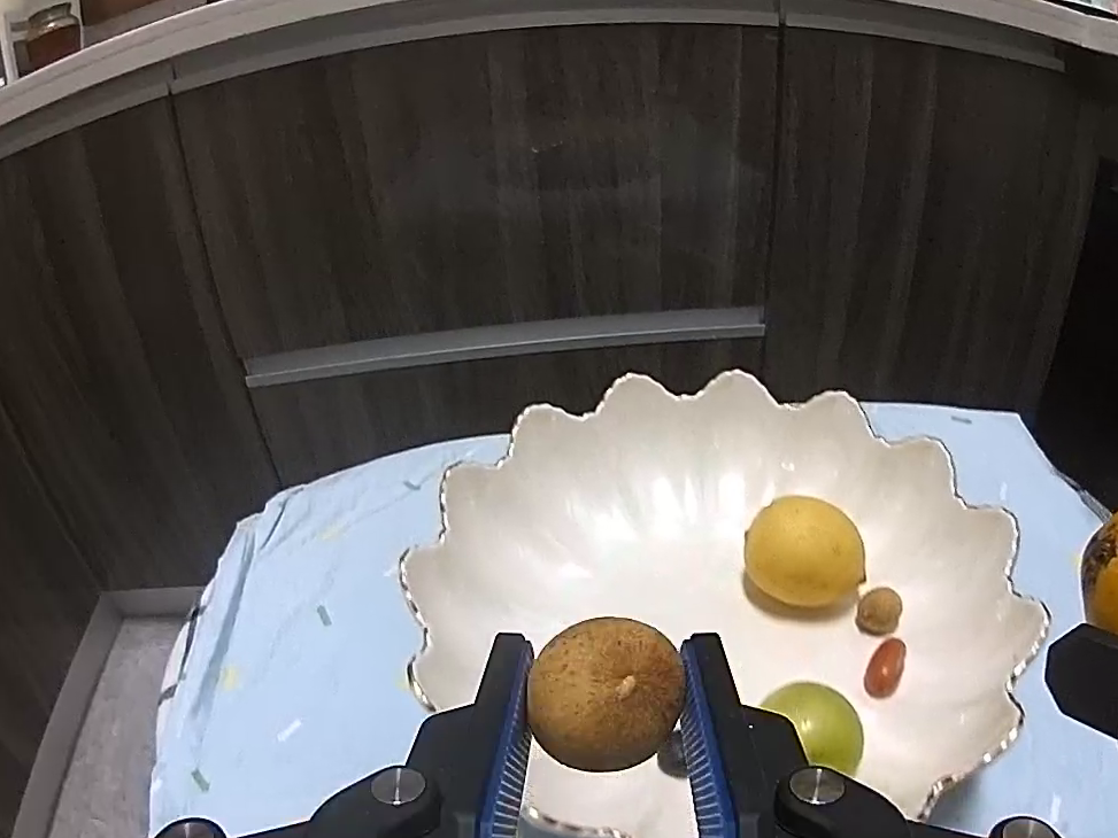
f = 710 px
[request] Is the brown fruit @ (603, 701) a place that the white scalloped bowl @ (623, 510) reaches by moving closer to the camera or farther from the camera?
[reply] Closer
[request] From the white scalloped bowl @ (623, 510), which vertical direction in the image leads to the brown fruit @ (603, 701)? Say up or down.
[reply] Down
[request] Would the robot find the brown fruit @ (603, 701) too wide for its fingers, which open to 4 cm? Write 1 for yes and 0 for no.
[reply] 0
